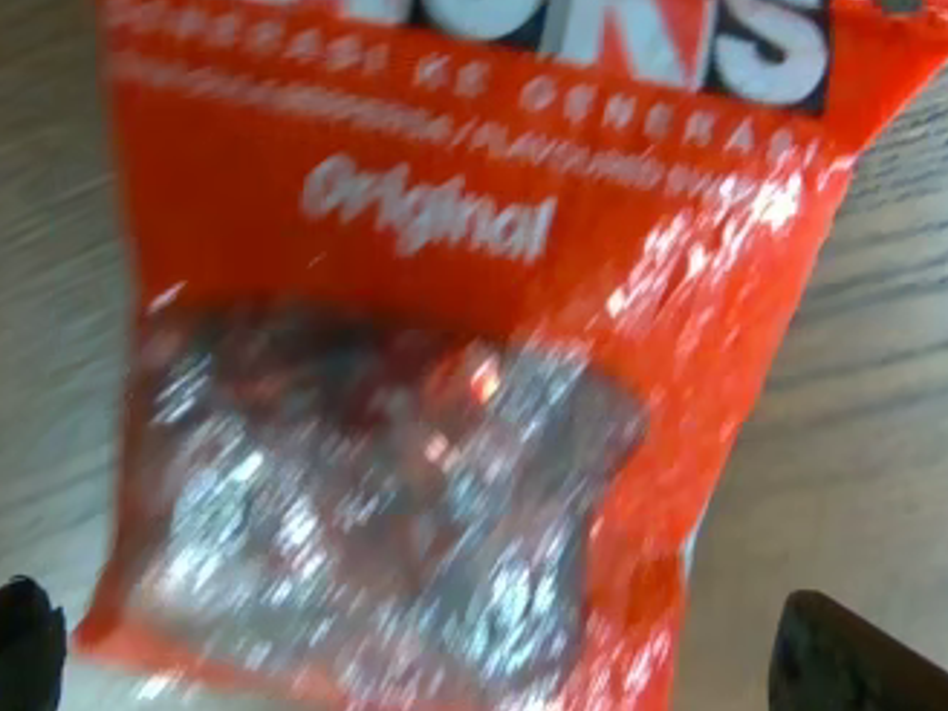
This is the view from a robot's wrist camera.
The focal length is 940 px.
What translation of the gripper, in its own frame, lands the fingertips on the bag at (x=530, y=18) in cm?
right: 1.3; up: 5.5; forward: 3.8
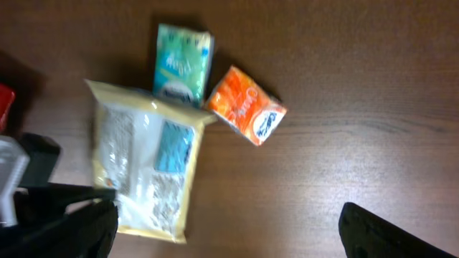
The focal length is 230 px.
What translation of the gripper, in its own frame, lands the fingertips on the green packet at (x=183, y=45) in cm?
left: 4.4; up: 5.0; forward: 16.9
